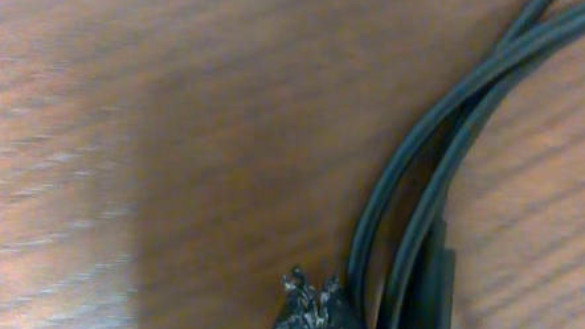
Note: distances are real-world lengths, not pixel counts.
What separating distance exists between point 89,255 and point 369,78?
0.077 metres

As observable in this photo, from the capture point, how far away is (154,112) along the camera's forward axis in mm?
99

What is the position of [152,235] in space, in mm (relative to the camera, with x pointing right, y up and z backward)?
(-32, -16, -99)

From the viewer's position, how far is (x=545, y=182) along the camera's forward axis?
0.354 ft

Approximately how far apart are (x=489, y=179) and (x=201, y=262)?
0.073 meters

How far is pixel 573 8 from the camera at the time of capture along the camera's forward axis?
0.109 m

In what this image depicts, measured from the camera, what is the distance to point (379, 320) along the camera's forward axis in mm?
100

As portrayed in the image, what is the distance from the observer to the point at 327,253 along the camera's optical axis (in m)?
0.103

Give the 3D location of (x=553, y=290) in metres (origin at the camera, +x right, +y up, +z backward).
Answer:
(0.067, -0.032, -0.108)

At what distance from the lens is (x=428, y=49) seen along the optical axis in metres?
0.106

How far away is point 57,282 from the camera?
0.317 ft

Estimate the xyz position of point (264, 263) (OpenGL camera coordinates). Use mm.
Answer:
(-7, -23, -101)

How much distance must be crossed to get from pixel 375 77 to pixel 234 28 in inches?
1.39

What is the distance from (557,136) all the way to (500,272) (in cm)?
3.8

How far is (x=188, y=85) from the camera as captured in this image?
10.0 cm

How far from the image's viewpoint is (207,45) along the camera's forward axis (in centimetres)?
10.0

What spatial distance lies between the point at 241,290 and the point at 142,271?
2.3 centimetres

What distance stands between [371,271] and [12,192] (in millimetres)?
84
